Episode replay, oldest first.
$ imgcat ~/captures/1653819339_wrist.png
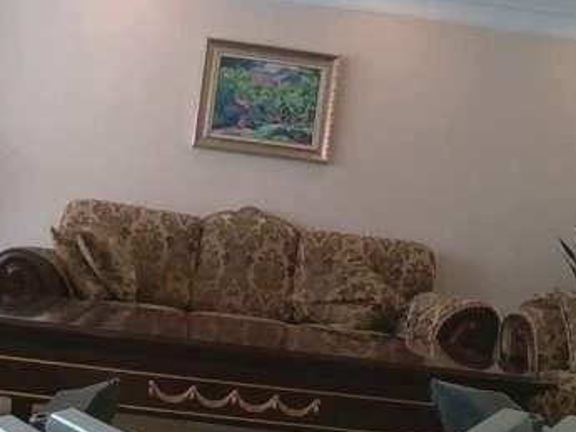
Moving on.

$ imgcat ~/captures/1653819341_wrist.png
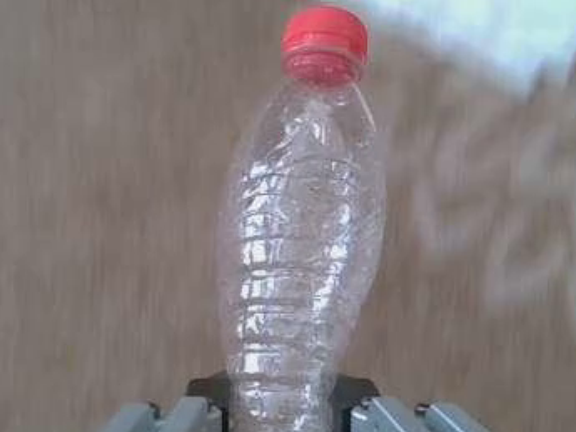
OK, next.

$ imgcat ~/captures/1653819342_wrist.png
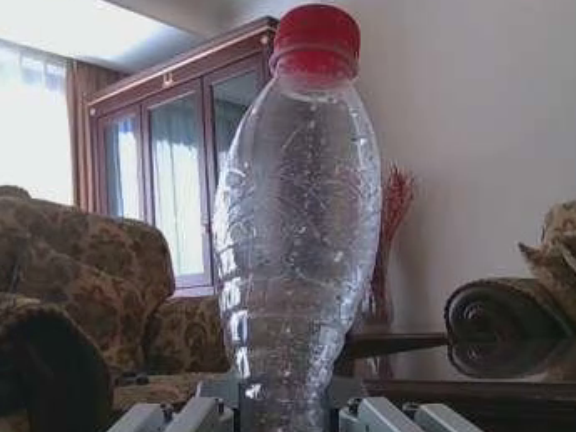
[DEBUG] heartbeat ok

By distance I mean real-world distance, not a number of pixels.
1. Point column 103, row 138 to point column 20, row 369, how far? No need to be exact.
329 centimeters
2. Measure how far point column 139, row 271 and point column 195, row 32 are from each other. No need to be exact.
227 centimeters
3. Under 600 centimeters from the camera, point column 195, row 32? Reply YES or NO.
YES
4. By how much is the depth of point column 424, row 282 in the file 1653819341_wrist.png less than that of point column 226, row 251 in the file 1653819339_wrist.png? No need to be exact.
319 centimeters
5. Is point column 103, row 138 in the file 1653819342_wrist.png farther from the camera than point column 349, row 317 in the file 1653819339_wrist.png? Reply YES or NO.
YES
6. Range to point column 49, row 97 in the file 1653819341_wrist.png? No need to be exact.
36 centimeters
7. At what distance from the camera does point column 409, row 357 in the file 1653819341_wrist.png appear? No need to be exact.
29 centimeters
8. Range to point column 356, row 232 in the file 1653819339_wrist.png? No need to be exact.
389 centimeters
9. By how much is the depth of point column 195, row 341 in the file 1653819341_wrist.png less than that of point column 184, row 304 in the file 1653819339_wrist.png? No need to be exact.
305 centimeters
